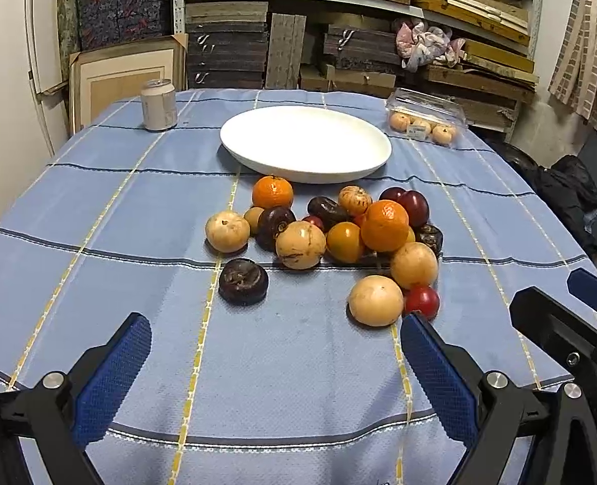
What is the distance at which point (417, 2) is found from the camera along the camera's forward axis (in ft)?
3.634

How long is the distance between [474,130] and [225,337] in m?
1.745

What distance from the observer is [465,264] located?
32.1cm

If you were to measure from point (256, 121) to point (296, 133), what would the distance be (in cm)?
7.3

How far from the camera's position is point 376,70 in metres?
1.328

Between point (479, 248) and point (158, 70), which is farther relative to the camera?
point (158, 70)

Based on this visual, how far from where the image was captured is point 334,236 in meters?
0.292

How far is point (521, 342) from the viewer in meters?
0.242

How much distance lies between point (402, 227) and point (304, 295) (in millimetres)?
106

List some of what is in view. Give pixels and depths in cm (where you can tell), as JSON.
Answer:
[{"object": "white oval plate", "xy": [306, 145], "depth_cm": 48.4}, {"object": "clear plastic box", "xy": [426, 117]}]

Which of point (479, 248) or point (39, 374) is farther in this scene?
point (479, 248)

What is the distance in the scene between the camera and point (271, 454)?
0.557 feet

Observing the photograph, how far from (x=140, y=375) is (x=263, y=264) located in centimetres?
15.4

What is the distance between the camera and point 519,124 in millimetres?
1456

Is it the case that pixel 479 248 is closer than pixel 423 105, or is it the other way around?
pixel 479 248

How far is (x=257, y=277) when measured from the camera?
0.846 feet

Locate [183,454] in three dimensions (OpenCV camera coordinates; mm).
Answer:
(-72, 141, 160)

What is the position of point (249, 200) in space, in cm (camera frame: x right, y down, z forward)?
(-5.9, -5.0, 36.9)
